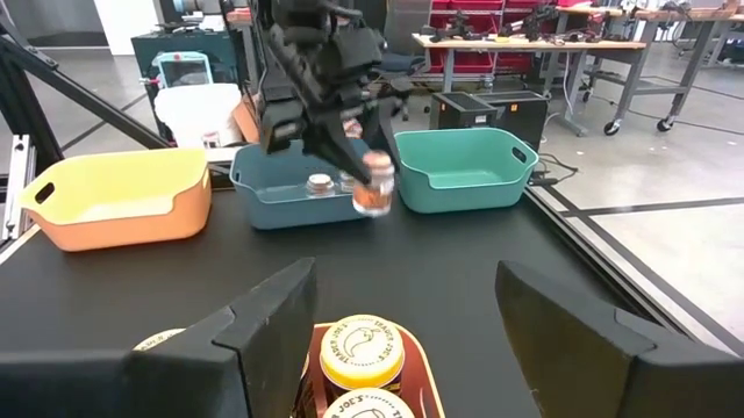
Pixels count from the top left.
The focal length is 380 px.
Suppose the tiny jar located at 373,195 were placed in the small spice jar located at 363,353's spot. Would it appear larger in the camera image than it does now? Yes
If a lamp at the camera lit two equally pale objects, which would get less light, the small spice jar located at 363,353 or the tiny jar located at 373,195? The tiny jar
